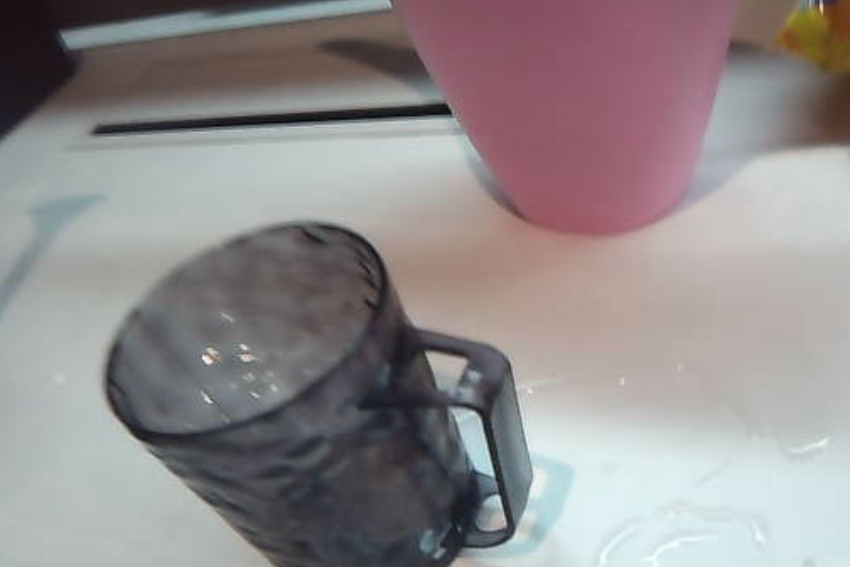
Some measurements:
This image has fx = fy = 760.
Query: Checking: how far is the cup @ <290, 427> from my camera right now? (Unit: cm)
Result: 17.8
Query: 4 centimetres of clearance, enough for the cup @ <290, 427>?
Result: no
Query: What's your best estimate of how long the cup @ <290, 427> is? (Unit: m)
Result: 0.126
